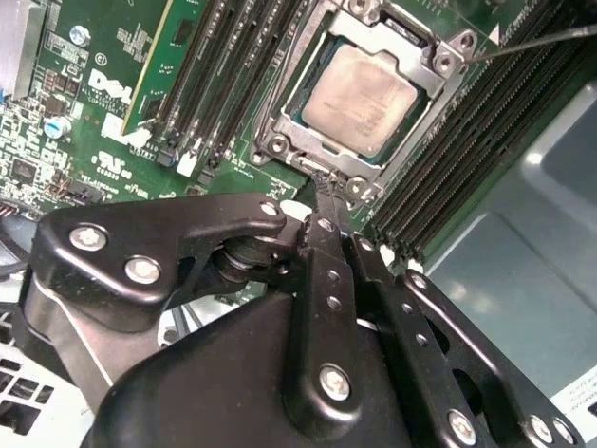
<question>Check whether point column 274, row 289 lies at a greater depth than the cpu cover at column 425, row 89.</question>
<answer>no</answer>
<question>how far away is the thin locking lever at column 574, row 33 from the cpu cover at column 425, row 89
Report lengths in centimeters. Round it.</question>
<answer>approximately 6 cm</answer>
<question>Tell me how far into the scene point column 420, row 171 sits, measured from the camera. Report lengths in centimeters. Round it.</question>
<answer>approximately 20 cm</answer>
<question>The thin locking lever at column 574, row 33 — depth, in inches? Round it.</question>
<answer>approximately 5 in</answer>
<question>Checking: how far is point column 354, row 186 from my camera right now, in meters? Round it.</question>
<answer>approximately 0.20 m</answer>
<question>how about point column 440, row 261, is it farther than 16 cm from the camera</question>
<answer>yes</answer>
